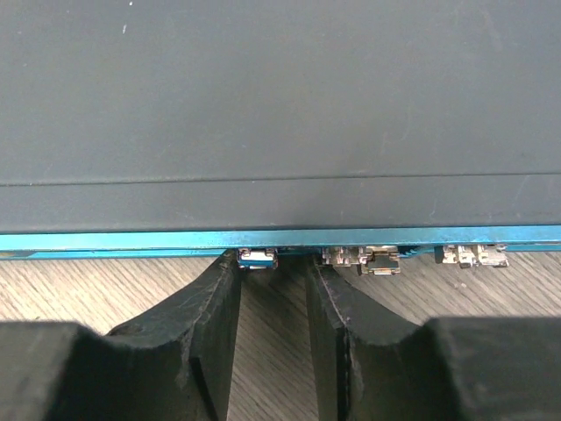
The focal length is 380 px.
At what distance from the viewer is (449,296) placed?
5.85 inches

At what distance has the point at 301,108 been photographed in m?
0.124

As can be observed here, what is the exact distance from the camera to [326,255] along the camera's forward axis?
0.414ft

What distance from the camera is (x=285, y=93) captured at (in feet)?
0.410

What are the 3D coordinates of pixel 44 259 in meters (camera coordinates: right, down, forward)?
(-0.098, 0.020, 0.156)

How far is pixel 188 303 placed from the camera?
0.298 feet

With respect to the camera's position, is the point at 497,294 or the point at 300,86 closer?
the point at 300,86

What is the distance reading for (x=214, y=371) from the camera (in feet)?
0.264

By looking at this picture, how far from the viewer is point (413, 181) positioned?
0.123 m

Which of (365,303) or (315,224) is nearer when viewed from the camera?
(365,303)

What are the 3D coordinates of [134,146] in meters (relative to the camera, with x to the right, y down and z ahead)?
(-0.048, -0.021, 0.125)

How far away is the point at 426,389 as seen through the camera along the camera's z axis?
0.034 meters

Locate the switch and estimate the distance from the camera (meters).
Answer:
(281, 105), 0.125 meters

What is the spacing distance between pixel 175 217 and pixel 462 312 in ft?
0.375

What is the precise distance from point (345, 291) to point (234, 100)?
0.071 metres

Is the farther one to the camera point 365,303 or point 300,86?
point 300,86

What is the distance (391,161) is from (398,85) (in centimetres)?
2.5

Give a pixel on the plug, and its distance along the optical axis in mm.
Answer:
(256,258), 125 mm

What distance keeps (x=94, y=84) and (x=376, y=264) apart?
0.113m
